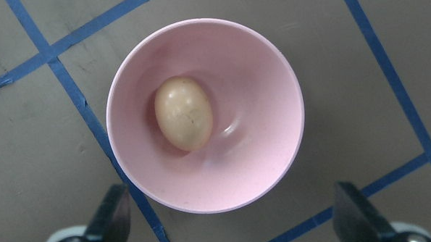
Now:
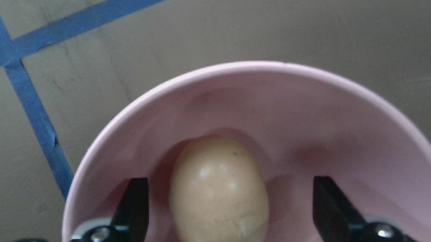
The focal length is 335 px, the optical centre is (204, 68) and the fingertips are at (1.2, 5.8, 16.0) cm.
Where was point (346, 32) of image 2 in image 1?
[241, 6]
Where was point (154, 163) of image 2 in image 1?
[145, 102]
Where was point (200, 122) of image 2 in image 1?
[165, 72]
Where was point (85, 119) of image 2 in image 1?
[102, 85]
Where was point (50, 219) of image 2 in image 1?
[88, 154]
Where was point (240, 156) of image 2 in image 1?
[188, 83]
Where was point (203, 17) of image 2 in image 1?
[161, 12]
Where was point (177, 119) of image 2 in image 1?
[152, 69]
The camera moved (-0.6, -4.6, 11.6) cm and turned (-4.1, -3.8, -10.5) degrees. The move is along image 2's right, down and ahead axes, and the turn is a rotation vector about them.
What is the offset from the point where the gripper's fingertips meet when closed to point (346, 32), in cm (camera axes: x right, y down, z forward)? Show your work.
In image 1: (241, 6)
Lens distortion: small
With the camera's turn undone = (241, 6) rotated by (4.1, 3.8, 10.5) degrees = (278, -10)
Parallax in x = 278 - 346 = -68 px
Pixels from centre = 278 - 204 = 74 px
Depth = (focal length × move right - pixels from centre × move ahead) / parallax = (335 × (-0.6) - 74 × 11.6) / (-68) = (-201 - 858.4) / (-68) = -1059.4 / (-68) = 15.6 cm
Right of the camera = (x - centre x) × depth / focal length = (346 - 204) × 15.6 / 335 = 6.6 cm
Down from the camera = (y - centre y) × depth / focal length = (32 - 68) × 15.6 / 335 = -1.7 cm
From the fingertips = (right, down, depth) - fingertips = (6.6, -1.7, 15.6) - (1.2, 5.8, 16.0) = (5.4, -7.5, -0.4) cm
Between the fingers? no
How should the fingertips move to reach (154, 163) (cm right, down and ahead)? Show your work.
In image 1: (145, 102)
Lens distortion: small
With the camera's turn undone = (145, 102) rotated by (4.1, 3.8, 10.5) degrees = (165, 69)
Parallax in y = 69 - 163 = -94 px
Pixels from centre = 69 - 68 = 1 px
Depth = (focal length × move down - pixels from centre × move ahead) / parallax = (335 × (-4.6) - 1 × 11.6) / (-94) = (-1541 - 11.6) / (-94) = -1552.6 / (-94) = 16.5 cm
Right of the camera = (x - centre x) × depth / focal length = (154 - 204) × 16.5 / 335 = -2.5 cm
Down from the camera = (y - centre y) × depth / focal length = (163 - 68) × 16.5 / 335 = 4.7 cm
From the fingertips = (right, down, depth) - fingertips = (-2.5, 4.7, 16.5) - (1.2, 5.8, 16.0) = (-3.7, -1.1, 0.5) cm
Between the fingers? maybe
